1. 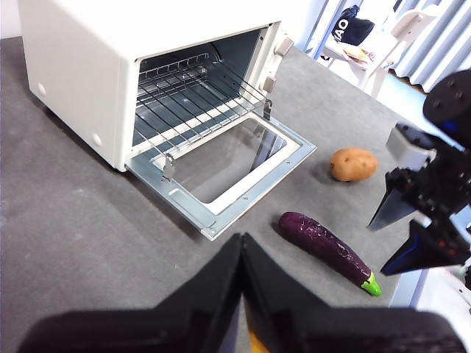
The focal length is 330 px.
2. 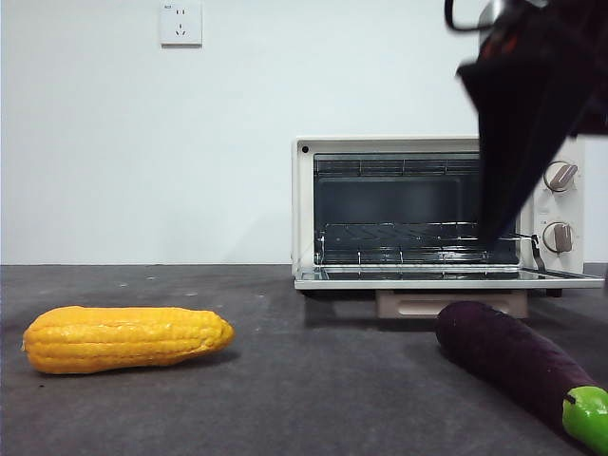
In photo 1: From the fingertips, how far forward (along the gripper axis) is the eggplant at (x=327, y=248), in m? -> roughly 0.300 meters
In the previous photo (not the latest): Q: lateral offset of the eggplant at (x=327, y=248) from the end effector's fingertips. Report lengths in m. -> 0.120 meters to the right
